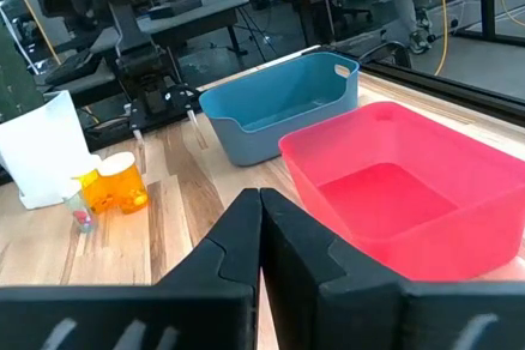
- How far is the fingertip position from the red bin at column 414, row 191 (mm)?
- 307 millimetres, roughly.
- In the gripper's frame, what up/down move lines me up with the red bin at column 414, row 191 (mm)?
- You'd move 120 millimetres down.
